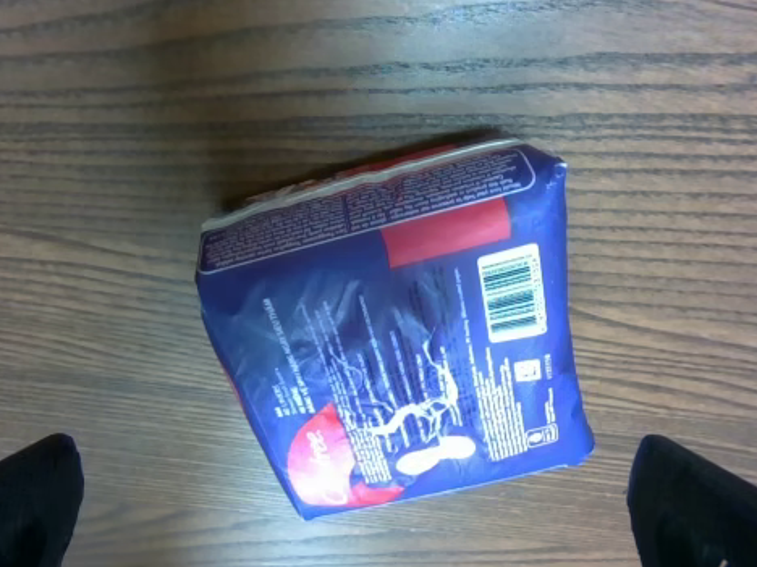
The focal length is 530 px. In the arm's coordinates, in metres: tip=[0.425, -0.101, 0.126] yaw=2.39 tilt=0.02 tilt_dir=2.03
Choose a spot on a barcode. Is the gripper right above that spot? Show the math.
Barcode: pixel (510, 268)
Going straight down, the gripper lands at: (336, 281)
Error right in the image ≈ 0.052 m
Error up in the image ≈ 0.004 m
Image right, in the arm's axes = (cos(yaw), sin(yaw)) = (cos(2.39), sin(2.39)) = (-0.731, 0.683)
Image up, in the arm's axes = (-sin(yaw), cos(yaw)) = (-0.683, -0.731)
Move = error right · image right + error up · image up = 0.052 · (-0.731, 0.683) + 0.004 · (-0.683, -0.731) = (-0.041, 0.033) m
New position = tip + move = (0.425, -0.101) + (-0.041, 0.033) = (0.384, -0.068) m
Length of the move = √((-0.041)² + 0.033²) = 0.053 m
Lined up (within 0.02 m)? 0.053 ≥ 0.02, so no
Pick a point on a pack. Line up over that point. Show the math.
Pack: pixel (380, 277)
Going straight down, the gripper lands at: (336, 281)
Error right in the image ≈ 0.013 m
Error up in the image ≈ 0.002 m
Image right, in the arm's axes = (cos(yaw), sin(yaw)) = (cos(2.39), sin(2.39)) = (-0.731, 0.683)
Image up, in the arm's axes = (-sin(yaw), cos(yaw)) = (-0.683, -0.731)
Move = error right · image right + error up · image up = 0.013 · (-0.731, 0.683) + 0.002 · (-0.683, -0.731) = (-0.011, 0.007) m
New position = tip + move = (0.425, -0.101) + (-0.011, 0.007) = (0.414, -0.094) m
Length of the move = √((-0.011)² + 0.007²) = 0.013 m
Lined up already (within 0.02 m)? 0.013 < 0.02, so yes
